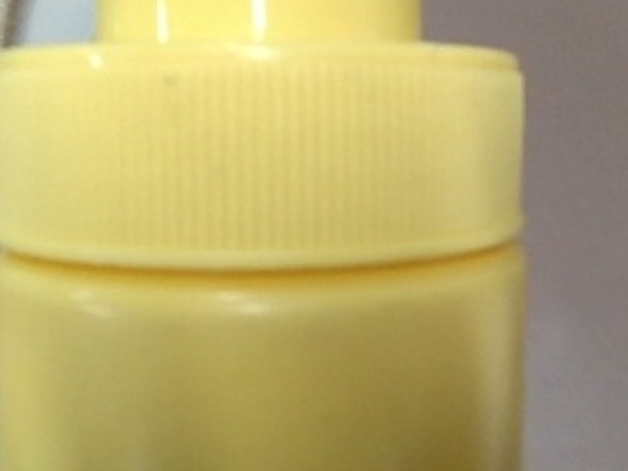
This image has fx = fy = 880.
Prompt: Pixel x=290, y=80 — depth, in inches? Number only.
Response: 2.9

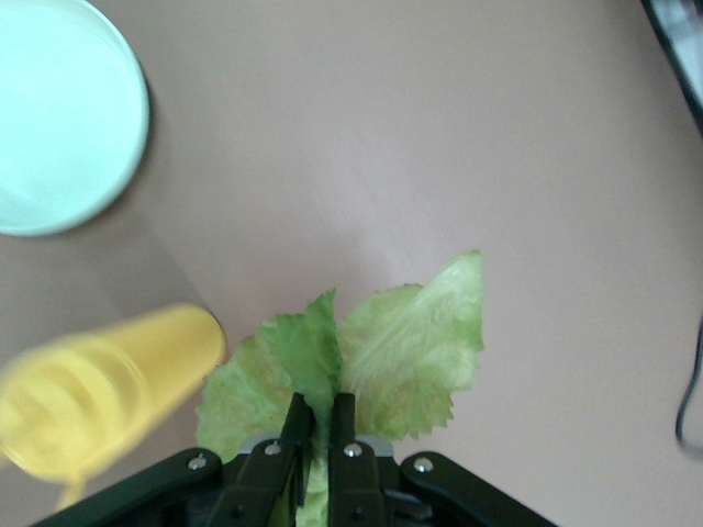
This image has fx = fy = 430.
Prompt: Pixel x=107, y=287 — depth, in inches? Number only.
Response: 14.2

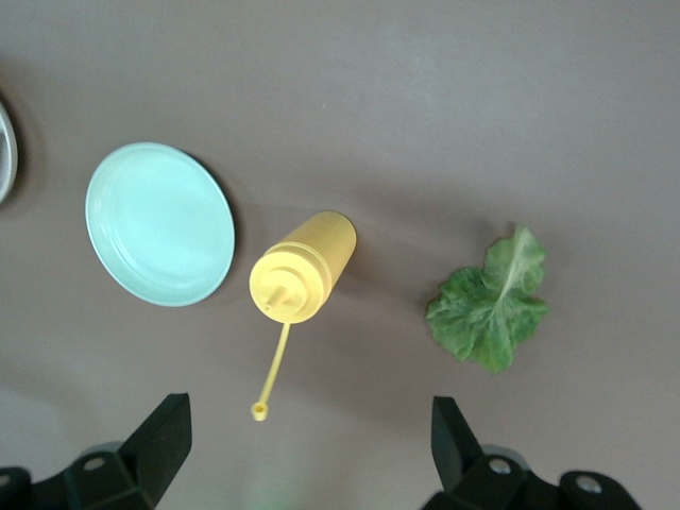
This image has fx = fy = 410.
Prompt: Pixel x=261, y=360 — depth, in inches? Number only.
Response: 21.4

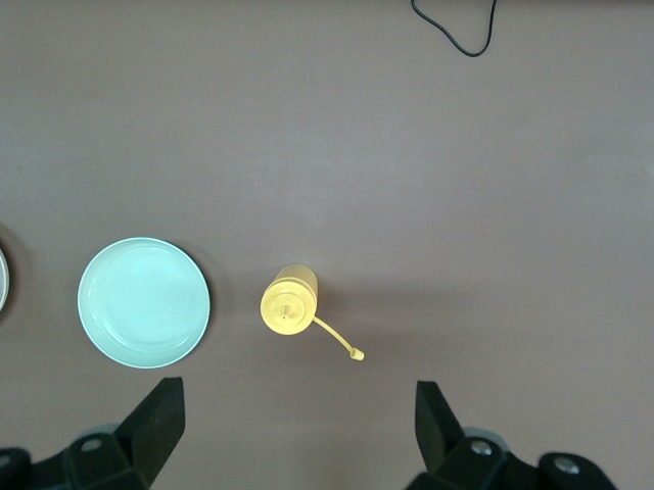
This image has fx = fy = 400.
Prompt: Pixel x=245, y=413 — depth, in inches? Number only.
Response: 24.4

